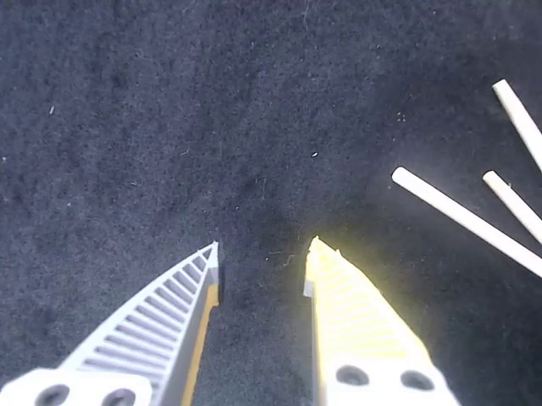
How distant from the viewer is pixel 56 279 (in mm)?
153

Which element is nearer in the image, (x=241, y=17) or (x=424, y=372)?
(x=424, y=372)

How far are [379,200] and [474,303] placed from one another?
56 mm

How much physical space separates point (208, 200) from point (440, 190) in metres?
0.089

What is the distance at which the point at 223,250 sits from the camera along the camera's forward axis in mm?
152

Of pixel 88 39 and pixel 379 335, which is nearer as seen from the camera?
pixel 379 335

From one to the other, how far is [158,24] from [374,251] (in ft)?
0.389

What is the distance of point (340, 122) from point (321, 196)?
29 millimetres

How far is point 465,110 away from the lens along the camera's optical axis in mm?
145

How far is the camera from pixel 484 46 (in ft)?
0.468

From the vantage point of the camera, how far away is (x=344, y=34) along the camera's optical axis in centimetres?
14.3

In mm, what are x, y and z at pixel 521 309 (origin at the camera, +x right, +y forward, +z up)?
(103, 152, -44)

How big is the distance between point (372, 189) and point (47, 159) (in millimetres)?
125

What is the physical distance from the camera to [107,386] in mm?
70

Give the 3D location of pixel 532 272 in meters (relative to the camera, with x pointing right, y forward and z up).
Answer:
(0.106, 0.151, -0.029)

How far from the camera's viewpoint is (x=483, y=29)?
0.142 m

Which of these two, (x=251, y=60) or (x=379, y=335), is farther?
(x=251, y=60)

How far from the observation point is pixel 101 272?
15.2 centimetres

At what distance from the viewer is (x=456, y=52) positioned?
0.143 meters

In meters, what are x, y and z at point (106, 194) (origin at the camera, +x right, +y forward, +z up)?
(-0.060, 0.149, 0.001)

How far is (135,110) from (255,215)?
0.060 meters
